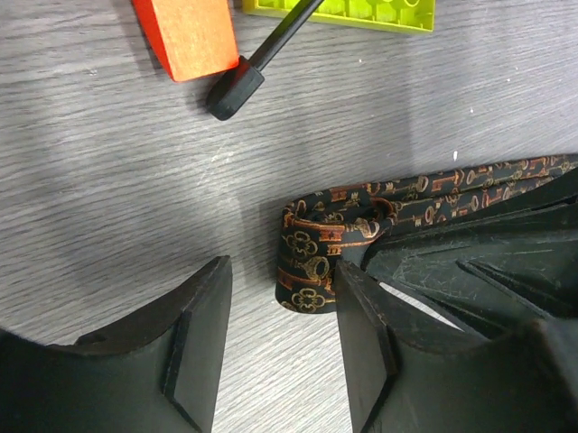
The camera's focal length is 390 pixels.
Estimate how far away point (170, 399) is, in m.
0.07
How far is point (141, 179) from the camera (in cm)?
13.1
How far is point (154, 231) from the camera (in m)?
0.14
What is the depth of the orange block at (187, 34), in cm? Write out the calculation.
Physical size ≈ 2.6 cm
Endpoints: (150, 42), (232, 26)
Size in pixels = √((232 − 150)² + (42 − 26)²) = 84 px
Depth = focal length × physical size ÷ size in pixels = 390 × 2.6 ÷ 84 = 12.1 cm
